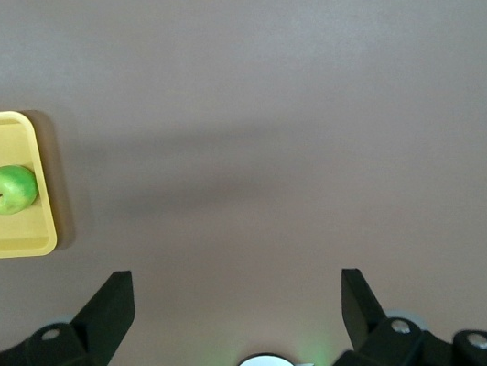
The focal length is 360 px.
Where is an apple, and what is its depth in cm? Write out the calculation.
Location: (7, 189)
Edge pixels: (7, 165), (7, 214)
Span in pixels = 214 - 165 = 49 px
Actual span: about 8.1 cm
Distance = focal length * actual span / span in pixels = 360 * 8.1 / 49 = 59.5 cm
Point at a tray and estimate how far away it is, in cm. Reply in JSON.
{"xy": [1, 138], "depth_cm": 61.9}
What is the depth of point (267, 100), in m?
0.596
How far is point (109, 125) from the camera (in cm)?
61.6
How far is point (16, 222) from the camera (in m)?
0.653
